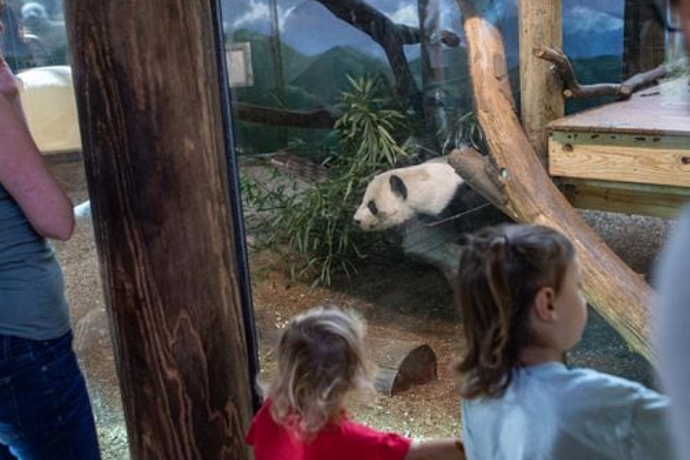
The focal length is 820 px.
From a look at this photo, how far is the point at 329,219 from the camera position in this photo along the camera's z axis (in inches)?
89.2

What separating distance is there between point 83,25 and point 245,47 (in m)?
0.55

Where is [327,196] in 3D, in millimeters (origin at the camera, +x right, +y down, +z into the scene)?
(-50, -95, 2282)

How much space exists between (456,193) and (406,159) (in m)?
0.21

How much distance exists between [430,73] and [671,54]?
0.60 meters

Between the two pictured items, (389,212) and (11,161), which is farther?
(389,212)

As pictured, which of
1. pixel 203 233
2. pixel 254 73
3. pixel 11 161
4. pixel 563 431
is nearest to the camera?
pixel 563 431

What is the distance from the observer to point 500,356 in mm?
1035

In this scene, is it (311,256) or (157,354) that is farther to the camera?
(311,256)

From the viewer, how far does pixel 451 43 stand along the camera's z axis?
192cm

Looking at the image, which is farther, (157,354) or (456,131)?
(456,131)

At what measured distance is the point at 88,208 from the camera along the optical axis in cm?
182

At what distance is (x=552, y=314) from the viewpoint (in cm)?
103

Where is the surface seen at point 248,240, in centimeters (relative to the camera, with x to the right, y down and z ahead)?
(-22, 2, 189)

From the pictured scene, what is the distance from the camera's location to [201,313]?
159 centimetres

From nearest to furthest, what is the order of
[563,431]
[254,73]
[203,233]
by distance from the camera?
1. [563,431]
2. [203,233]
3. [254,73]

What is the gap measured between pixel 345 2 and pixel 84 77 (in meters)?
0.79

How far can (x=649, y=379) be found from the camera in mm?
1930

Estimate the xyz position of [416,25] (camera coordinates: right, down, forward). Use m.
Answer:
(0.17, -0.49, 1.94)

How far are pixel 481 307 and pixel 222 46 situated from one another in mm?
838

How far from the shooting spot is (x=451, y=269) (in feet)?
6.64

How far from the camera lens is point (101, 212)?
5.13ft

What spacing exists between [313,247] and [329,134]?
311 millimetres
